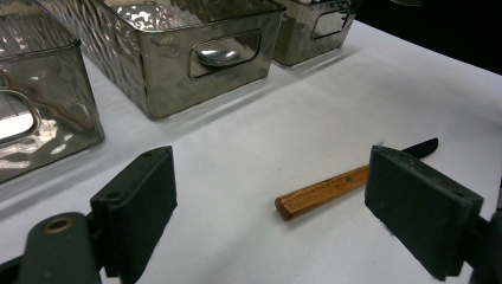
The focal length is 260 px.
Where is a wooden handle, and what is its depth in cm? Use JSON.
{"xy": [322, 192], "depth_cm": 17.8}
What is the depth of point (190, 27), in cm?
18.2
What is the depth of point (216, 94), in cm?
25.0
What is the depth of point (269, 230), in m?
0.164
